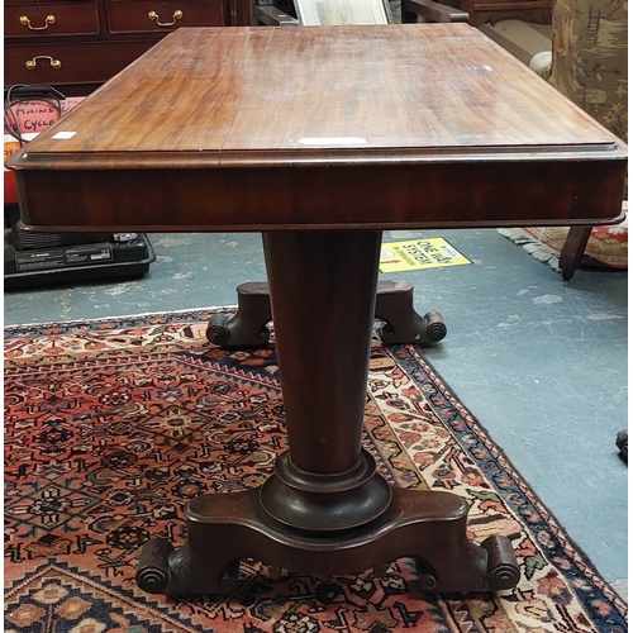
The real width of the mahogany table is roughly 77 centimeters.
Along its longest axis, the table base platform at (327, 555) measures 56 centimeters.
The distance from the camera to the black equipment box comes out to 316 centimeters.
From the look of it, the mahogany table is 190 centimeters from the camera.
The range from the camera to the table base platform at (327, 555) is 203 centimeters.
